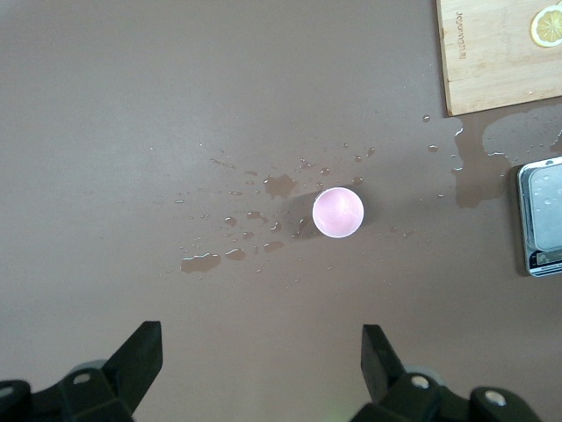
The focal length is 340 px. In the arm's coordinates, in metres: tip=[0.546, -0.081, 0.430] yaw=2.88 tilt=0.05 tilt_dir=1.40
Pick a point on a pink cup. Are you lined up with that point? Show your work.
Pink cup: pixel (338, 211)
Going straight down, the gripper lands at: (277, 216)
Gap right in the picture: about 0.103 m
Gap up in the picture: about 0.011 m
Picture right, in the arm's axes = (cos(yaw), sin(yaw)) = (cos(2.88), sin(2.88)) = (-0.966, 0.259)
Picture up, in the arm's axes = (-sin(yaw), cos(yaw)) = (-0.259, -0.966)
Move = gap right * picture right + gap up * picture up = 0.103 * (-0.966, 0.259) + 0.011 * (-0.259, -0.966) = (-0.102, 0.016) m
New position = tip + move = (0.546, -0.081) + (-0.102, 0.016) = (0.444, -0.065) m
Distance to move = sqrt((-0.102)^2 + 0.016^2) = 0.103 m
Lined up (within 0.02 m)? 0.103 >= 0.02, so no
